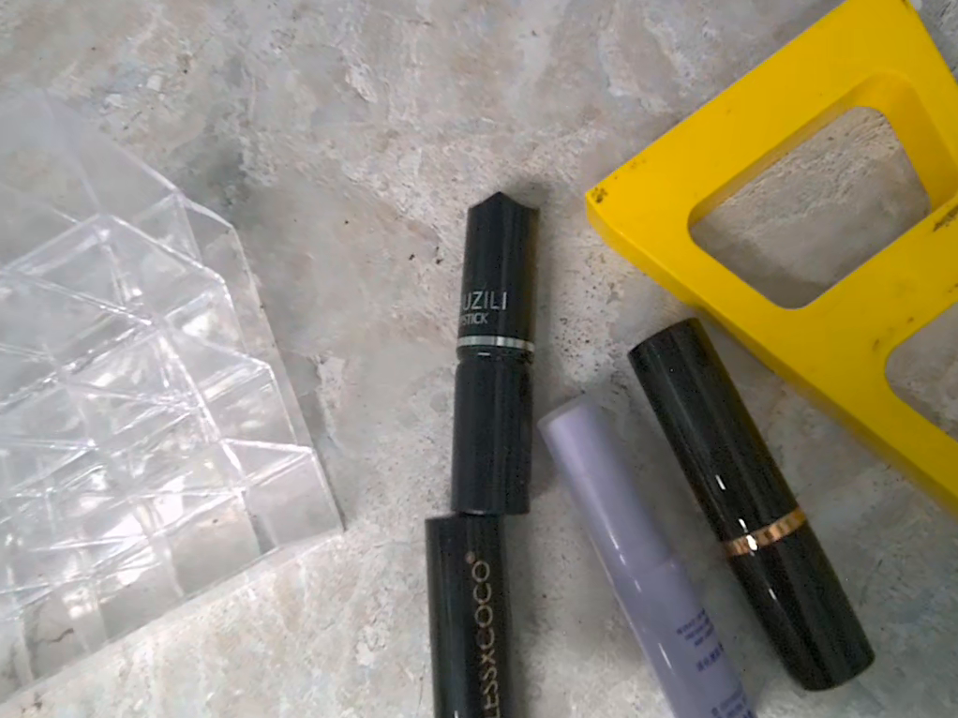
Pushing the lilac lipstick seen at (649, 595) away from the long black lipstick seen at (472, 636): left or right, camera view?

right

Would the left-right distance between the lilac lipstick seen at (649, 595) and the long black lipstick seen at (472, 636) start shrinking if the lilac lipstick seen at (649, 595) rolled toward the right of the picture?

no

